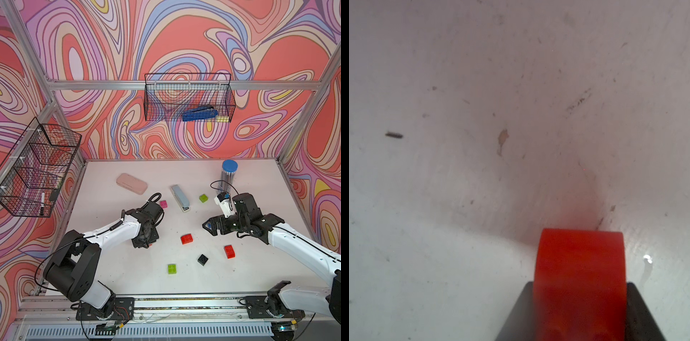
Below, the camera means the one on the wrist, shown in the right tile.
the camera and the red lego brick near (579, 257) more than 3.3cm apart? Yes.
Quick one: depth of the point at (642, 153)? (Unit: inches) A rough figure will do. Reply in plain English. From the viewpoint of this photo, the point at (642, 153) is 4in away.
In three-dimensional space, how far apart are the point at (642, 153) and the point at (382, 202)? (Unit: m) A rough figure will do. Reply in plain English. A string stretched from the point at (642, 153) to the point at (382, 202) would measure 0.11m.
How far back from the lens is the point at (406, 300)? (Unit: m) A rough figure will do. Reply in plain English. From the viewpoint of this photo, the point at (406, 300) is 0.14m away.
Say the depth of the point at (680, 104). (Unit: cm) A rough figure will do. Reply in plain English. Looking through the camera, the point at (680, 104) is about 8cm away.
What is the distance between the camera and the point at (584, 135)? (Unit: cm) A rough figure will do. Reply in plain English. In camera coordinates, the point at (584, 135) has a depth of 10cm.
